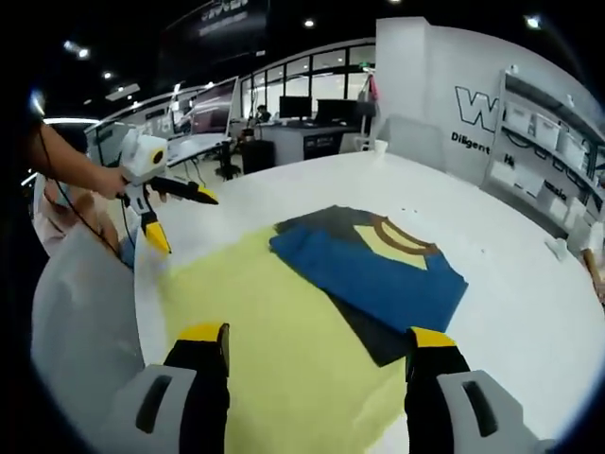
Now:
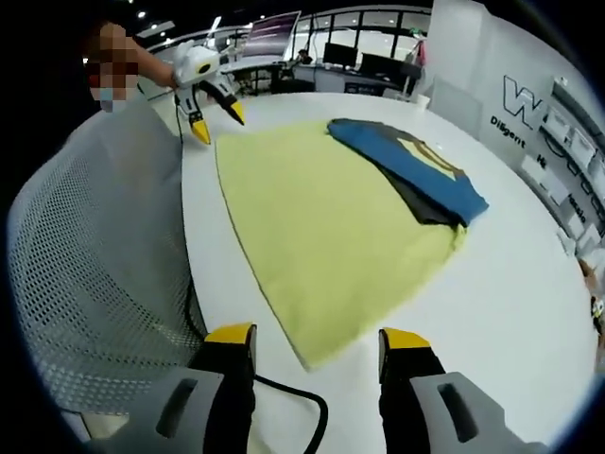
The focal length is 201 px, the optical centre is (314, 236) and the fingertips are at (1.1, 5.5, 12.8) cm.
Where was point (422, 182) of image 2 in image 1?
[382, 302]
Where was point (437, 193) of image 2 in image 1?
[401, 313]
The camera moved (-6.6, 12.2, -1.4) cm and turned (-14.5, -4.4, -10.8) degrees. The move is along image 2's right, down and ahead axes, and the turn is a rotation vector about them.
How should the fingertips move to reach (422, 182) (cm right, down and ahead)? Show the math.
In image 1: (382, 302)
Lens distortion: too large to triangulate
Estimated depth ~ 26.2 cm
Right of the camera ~ 16.2 cm
Down from the camera ~ -8.2 cm
From the fingertips = (right, down, depth) - fingertips = (16.2, -8.2, 26.2) - (1.1, 5.5, 12.8) = (15.1, -13.7, 13.4) cm
Between the fingers? no
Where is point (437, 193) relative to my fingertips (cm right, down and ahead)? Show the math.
In image 1: (401, 313)
Lens distortion: too large to triangulate
Estimated depth ~ 24.6 cm
Right of the camera ~ 17.8 cm
Down from the camera ~ -6.2 cm
From the fingertips = (right, down, depth) - fingertips = (17.8, -6.2, 24.6) - (1.1, 5.5, 12.8) = (16.7, -11.7, 11.8) cm
Between the fingers? no
